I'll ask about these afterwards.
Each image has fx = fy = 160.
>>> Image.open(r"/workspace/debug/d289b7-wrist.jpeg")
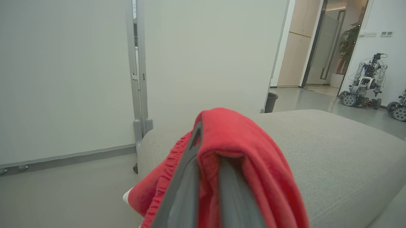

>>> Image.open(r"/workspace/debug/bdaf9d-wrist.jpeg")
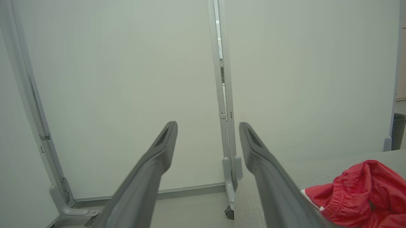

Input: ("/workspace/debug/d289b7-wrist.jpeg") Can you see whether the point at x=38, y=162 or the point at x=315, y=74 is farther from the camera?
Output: The point at x=315, y=74.
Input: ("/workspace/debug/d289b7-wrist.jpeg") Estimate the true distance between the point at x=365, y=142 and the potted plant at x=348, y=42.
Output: 15.5 ft.
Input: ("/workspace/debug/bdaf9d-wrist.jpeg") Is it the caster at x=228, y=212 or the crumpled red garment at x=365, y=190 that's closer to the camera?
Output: The crumpled red garment.
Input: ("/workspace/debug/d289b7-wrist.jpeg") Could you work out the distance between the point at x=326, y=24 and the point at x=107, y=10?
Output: 15.1 ft.
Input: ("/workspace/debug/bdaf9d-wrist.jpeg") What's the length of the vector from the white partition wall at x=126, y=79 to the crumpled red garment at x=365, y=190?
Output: 3.0 ft.
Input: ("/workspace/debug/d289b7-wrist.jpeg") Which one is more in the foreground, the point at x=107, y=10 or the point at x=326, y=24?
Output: The point at x=107, y=10.
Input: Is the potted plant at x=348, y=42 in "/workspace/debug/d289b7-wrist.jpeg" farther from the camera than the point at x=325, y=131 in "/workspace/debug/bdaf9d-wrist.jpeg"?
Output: Yes.
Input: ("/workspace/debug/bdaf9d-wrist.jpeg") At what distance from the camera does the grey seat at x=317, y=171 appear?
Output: 1.5 ft.
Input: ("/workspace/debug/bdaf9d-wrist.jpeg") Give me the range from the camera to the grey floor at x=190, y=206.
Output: 2.8 ft.
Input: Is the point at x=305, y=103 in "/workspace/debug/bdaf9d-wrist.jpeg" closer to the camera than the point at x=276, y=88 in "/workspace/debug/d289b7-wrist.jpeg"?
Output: Yes.
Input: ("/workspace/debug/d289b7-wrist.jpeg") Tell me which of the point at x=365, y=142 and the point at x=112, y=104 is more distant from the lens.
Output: The point at x=112, y=104.
